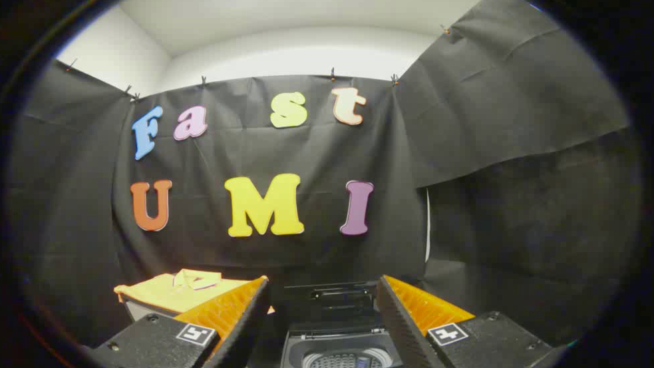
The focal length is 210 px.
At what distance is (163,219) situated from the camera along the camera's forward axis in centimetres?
87.2

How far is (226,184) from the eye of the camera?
964 millimetres

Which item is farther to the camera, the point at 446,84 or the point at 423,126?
the point at 423,126

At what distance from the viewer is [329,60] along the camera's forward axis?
1.168 metres

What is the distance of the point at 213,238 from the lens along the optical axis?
91.5 cm

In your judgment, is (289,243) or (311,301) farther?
(289,243)

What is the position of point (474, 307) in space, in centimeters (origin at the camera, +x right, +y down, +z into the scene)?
(60.7, 55.9, 56.2)

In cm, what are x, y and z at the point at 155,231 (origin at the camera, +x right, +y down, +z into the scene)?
(-93.9, 27.4, 85.7)

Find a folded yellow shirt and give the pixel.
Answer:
(178, 288)

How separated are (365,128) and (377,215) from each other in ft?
1.735

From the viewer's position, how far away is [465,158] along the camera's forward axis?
64.2 centimetres

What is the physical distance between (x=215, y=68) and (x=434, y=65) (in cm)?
130.7

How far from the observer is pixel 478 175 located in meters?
0.665

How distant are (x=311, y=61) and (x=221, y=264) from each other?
1.444 m

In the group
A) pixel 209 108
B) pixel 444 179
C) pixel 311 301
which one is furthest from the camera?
pixel 209 108

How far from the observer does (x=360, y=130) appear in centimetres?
110.6

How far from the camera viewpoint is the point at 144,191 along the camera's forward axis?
0.864 m

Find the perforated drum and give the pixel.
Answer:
[346, 361]

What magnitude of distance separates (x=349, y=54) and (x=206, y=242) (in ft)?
5.117
